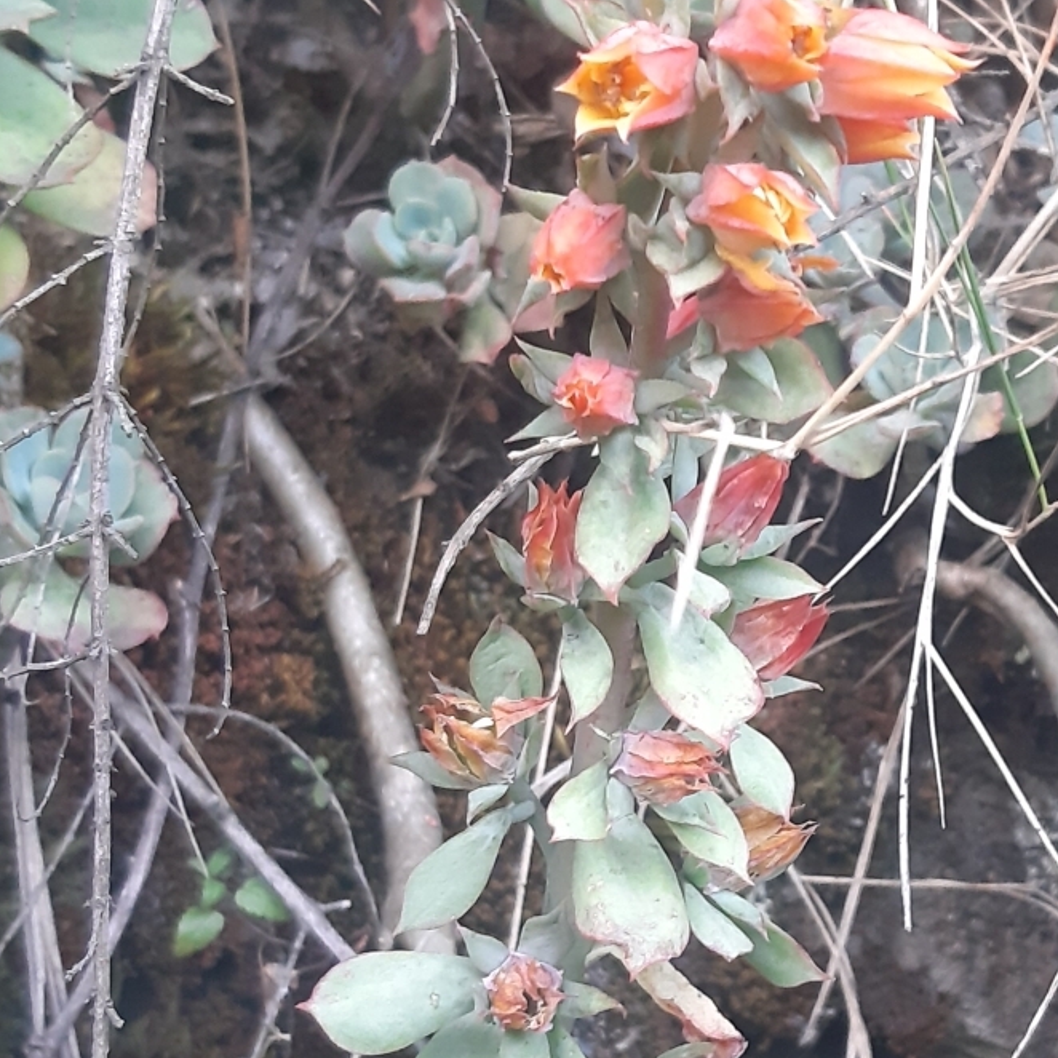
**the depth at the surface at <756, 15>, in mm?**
about 341 millimeters

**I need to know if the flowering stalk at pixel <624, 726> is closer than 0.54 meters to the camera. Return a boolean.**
true

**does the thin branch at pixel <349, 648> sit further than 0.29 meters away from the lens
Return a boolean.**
true

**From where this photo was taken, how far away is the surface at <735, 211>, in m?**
about 0.342 meters

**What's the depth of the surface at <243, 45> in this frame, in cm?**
about 63.1 centimeters

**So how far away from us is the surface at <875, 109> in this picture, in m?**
about 0.355 meters

